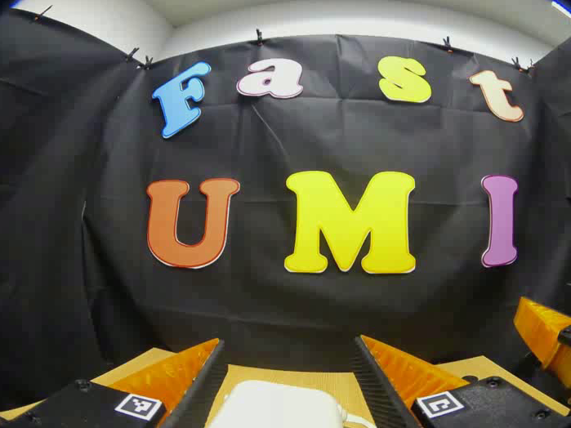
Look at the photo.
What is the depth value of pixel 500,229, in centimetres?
58.0cm
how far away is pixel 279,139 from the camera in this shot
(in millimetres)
721mm
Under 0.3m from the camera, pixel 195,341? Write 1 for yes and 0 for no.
0
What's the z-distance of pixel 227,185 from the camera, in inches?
28.1in
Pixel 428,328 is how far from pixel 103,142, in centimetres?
129.3cm
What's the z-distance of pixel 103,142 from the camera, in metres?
0.756m
